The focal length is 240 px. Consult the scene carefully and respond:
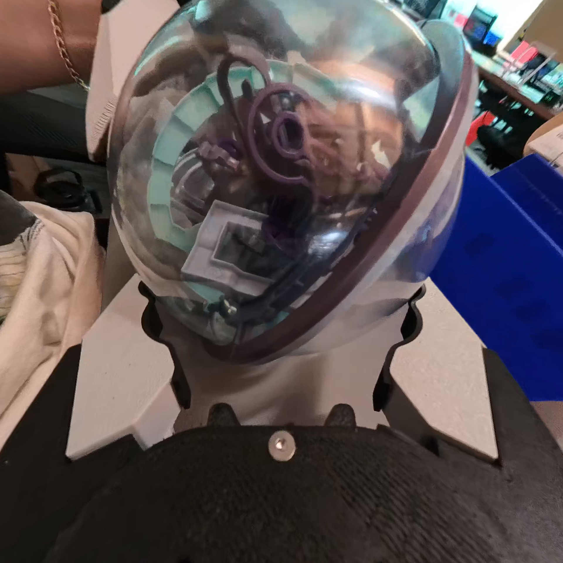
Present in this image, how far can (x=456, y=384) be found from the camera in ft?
0.22

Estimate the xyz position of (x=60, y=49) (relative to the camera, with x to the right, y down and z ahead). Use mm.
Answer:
(-165, -173, 177)

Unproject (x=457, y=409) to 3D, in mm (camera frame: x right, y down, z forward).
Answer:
(45, 32, 60)

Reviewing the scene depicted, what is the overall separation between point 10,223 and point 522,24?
579.4 centimetres

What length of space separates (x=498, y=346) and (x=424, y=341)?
0.20 meters

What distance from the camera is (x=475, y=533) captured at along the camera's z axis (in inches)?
1.54

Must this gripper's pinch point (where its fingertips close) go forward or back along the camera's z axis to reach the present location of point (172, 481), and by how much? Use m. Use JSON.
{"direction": "back", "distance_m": 0.108}

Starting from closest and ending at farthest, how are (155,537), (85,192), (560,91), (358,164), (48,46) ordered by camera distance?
(155,537) → (358,164) → (48,46) → (85,192) → (560,91)

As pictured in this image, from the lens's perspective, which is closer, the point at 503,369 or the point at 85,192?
the point at 503,369

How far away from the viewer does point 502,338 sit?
8.26 inches

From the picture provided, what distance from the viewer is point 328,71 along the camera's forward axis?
0.06m

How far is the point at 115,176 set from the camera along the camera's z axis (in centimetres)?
8.0

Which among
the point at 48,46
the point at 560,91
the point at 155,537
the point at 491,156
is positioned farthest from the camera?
the point at 491,156

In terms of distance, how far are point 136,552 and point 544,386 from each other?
0.28 m

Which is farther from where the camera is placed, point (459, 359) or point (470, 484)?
point (459, 359)

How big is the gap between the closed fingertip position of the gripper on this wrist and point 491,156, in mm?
2668

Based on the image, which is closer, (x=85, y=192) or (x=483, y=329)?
(x=483, y=329)

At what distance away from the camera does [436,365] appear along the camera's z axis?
0.233 feet

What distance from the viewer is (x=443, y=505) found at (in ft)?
0.14

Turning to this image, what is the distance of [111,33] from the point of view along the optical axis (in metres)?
0.10

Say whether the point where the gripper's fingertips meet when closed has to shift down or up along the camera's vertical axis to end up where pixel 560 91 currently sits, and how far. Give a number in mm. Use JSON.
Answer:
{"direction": "up", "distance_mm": 1019}

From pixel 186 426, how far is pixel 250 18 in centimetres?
17.4

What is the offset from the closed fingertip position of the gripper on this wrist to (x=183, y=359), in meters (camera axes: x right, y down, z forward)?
(-0.063, 0.064, -0.002)

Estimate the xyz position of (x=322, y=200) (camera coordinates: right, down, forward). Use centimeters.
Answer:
(1.1, -2.1, 6.2)

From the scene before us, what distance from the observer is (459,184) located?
0.07 m

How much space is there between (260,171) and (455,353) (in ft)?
0.27

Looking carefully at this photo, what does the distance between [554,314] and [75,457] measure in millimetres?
279
